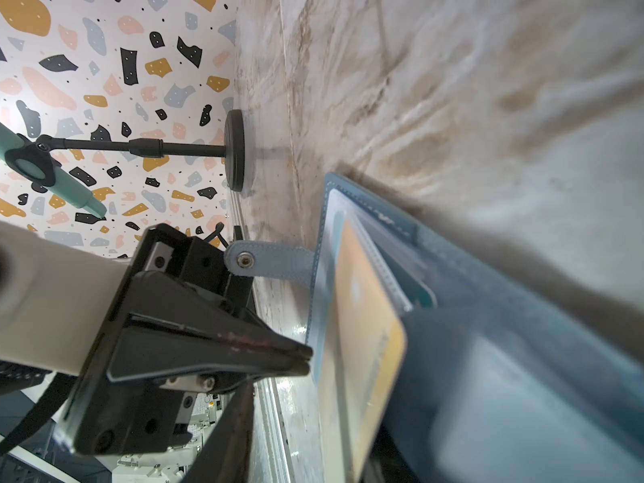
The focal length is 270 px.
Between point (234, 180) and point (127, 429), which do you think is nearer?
point (127, 429)

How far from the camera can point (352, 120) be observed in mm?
108

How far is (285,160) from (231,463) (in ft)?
0.542

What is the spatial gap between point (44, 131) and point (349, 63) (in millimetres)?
627

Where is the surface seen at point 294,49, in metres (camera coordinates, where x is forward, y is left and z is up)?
(0.165, 0.018, 0.111)

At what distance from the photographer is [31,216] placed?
524mm

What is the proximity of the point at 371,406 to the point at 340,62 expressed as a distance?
4.61 inches

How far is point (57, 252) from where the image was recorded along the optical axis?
0.097 metres

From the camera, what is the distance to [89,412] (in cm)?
9.9

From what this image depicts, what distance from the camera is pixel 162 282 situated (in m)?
0.116

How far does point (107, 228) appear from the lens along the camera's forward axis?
0.595 meters

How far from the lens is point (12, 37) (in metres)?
0.363

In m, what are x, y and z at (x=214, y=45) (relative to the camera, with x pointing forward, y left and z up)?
(0.454, 0.189, 0.321)

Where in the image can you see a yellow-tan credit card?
(364, 334)

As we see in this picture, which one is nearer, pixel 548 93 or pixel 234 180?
pixel 548 93

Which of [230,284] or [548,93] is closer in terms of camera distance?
[548,93]

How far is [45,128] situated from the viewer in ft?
1.451

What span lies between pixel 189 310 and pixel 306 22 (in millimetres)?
149
